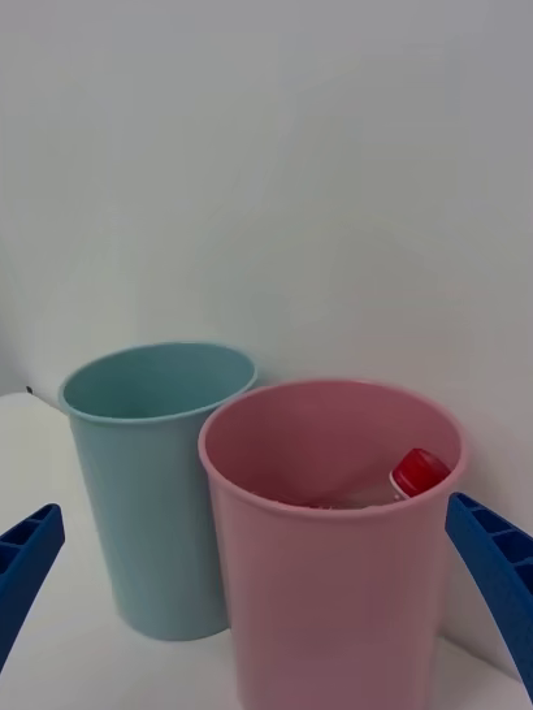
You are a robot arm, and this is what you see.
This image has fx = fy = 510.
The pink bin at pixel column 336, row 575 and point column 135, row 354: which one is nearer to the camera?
the pink bin at pixel column 336, row 575
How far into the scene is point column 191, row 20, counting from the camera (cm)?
42.7 centimetres
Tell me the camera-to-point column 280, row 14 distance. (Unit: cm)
37.2 centimetres
